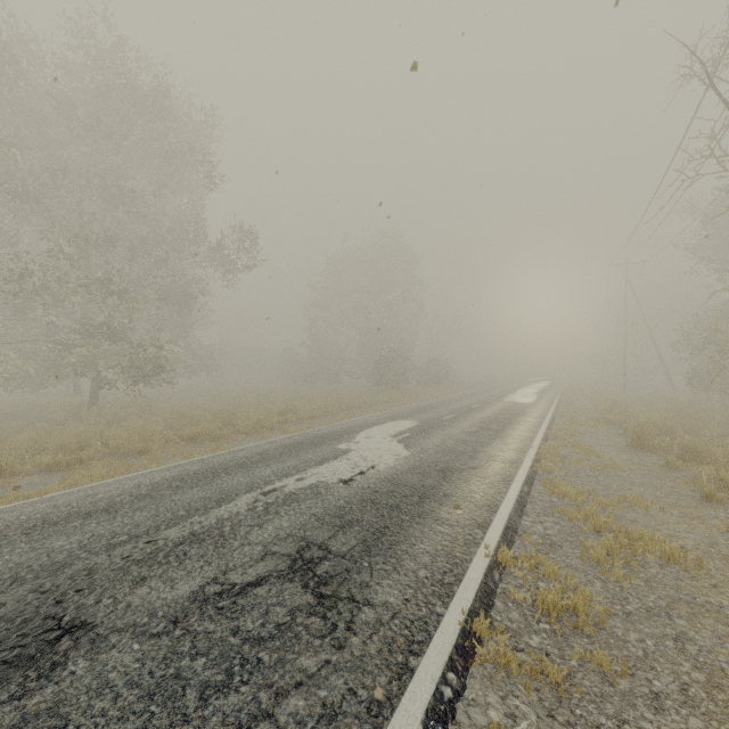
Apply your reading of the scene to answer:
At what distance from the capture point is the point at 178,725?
2.32m

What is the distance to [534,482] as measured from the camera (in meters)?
7.66

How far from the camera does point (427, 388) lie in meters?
33.0

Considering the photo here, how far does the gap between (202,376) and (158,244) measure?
27.9m

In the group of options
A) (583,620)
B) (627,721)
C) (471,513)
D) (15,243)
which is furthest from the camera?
(15,243)

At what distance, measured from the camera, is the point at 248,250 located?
2130 cm

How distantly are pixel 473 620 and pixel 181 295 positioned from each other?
23076 mm

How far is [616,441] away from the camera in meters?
12.0

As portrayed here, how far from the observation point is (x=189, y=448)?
11000 mm

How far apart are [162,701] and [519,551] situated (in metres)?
4.16

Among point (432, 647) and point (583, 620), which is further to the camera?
point (583, 620)

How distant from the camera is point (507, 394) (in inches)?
1062

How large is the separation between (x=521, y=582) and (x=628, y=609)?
1013mm

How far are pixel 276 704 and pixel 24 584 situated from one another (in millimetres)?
3094

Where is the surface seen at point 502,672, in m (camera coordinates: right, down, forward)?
(1.12, 2.50, 2.96)

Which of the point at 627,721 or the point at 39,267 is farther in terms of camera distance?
the point at 39,267

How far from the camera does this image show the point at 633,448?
11016mm

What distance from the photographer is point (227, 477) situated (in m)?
7.23

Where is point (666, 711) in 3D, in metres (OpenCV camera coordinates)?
(2.20, 2.53, 2.66)

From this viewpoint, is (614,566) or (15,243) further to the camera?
(15,243)

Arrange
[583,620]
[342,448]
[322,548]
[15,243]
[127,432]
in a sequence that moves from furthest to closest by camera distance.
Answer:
[15,243] > [127,432] > [342,448] > [322,548] > [583,620]

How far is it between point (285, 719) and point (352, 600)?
1241 millimetres

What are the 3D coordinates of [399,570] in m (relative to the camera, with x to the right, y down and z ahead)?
(0.39, 2.32, 4.11)
